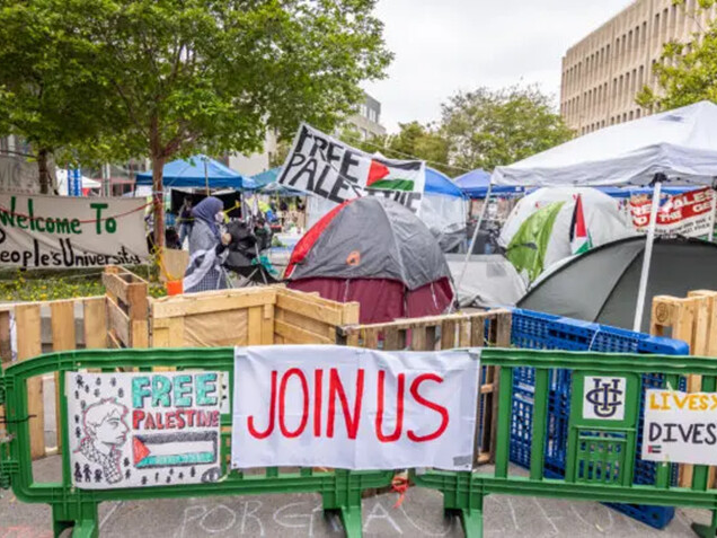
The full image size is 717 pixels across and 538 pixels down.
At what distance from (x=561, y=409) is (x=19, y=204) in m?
9.03

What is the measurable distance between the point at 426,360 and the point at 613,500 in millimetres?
1427

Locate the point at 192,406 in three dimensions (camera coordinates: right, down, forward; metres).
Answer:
(-0.94, 0.77, 3.16)

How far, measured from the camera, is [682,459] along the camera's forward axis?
11.1 ft

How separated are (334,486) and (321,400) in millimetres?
587

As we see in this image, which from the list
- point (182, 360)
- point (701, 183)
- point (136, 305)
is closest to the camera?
point (182, 360)

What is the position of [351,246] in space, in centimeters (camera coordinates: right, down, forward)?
(-9, -27, 666)

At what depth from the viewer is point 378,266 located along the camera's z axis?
658 cm

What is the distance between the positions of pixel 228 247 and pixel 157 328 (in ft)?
17.1

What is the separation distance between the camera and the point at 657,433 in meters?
3.38

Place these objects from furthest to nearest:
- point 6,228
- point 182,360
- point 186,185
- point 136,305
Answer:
point 186,185, point 6,228, point 136,305, point 182,360

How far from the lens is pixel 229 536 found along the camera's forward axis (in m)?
3.39

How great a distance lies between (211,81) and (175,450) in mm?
7691

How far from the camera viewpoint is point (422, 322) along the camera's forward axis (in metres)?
3.95

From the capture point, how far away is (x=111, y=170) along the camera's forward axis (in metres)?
36.9

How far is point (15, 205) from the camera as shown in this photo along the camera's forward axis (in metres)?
9.23

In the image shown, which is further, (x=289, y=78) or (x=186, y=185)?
(x=186, y=185)

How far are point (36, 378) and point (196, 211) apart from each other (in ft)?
11.2

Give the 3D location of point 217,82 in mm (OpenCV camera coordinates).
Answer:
(-2492, -3275, 9896)

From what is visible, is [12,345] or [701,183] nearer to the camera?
[12,345]

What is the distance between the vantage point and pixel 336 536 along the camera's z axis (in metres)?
3.40

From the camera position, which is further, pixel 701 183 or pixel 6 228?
pixel 6 228

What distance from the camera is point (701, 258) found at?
5.74m
